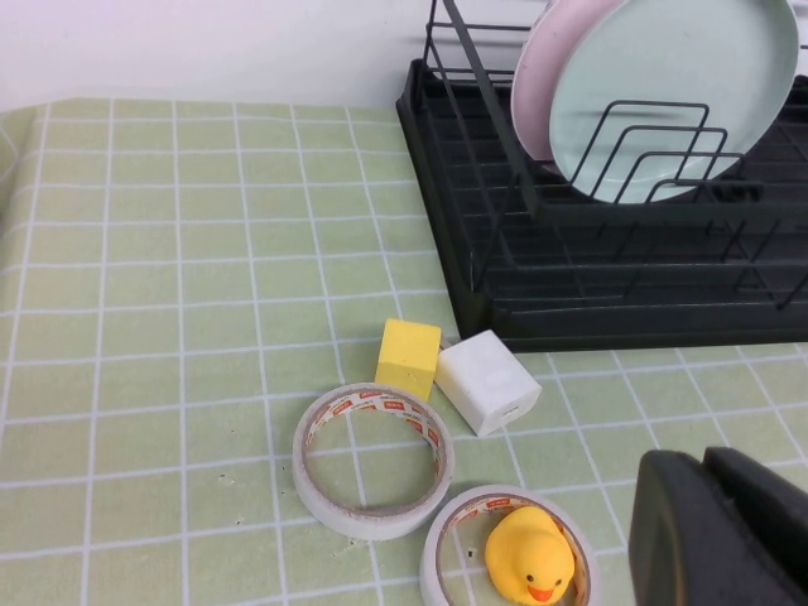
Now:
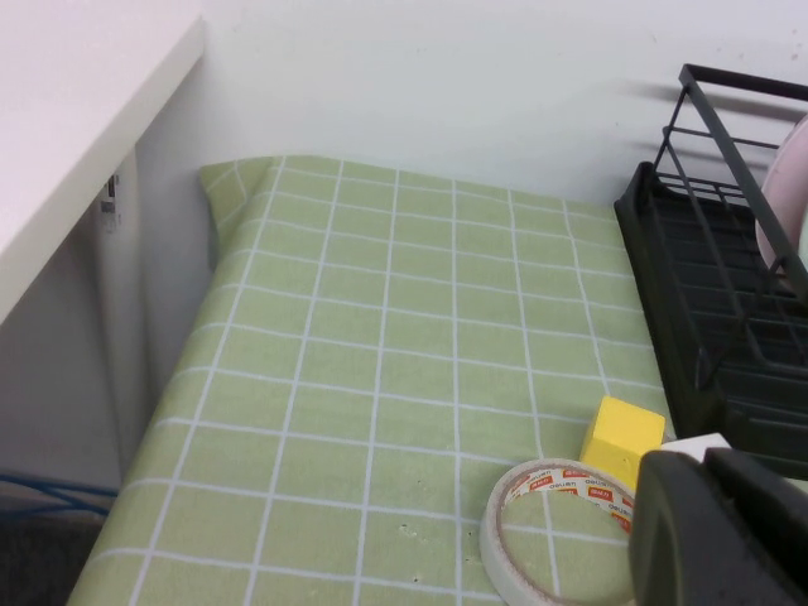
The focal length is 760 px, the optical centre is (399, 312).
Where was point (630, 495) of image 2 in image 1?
[418, 403]
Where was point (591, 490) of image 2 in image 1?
[386, 404]
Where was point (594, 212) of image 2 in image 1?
[377, 117]
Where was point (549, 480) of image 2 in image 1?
[349, 403]
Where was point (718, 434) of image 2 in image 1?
[490, 331]
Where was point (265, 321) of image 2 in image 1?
[57, 300]
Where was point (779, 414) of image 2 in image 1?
[538, 302]
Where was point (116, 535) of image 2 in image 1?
out of view
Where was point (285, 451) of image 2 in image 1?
[98, 431]
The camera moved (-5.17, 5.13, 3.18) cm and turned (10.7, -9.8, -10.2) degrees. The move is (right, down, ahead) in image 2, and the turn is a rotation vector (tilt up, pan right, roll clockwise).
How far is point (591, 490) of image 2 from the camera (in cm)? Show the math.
In image 1: (386, 404)
Lens distortion: small
Corrected for the turn = (386, 404) rotated by (-10.7, 9.8, 10.2) degrees = (489, 562)
Shift in x = 489 − 591 = -102 px
Pixels from centre = 489 − 399 = 90 px
Depth = (focal length × move right − pixels from centre × move ahead) ÷ shift = (760 × (-5.17) − 90 × 3.18) ÷ (-102) = (-3929.2 − 286.2) ÷ (-102) = -4215.4 ÷ (-102) = 41.3 cm
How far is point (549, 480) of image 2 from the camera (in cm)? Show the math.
In image 1: (349, 403)
Lens distortion: small
Corrected for the turn = (349, 403) rotated by (-10.7, 9.8, 10.2) degrees = (451, 553)
Shift in x = 451 − 549 = -98 px
Pixels from centre = 451 − 399 = 52 px
Depth = (focal length × move right − pixels from centre × move ahead) ÷ shift = (760 × (-5.17) − 52 × 3.18) ÷ (-98) = (-3929.2 − 165.36) ÷ (-98) = -4094.56 ÷ (-98) = 41.8 cm
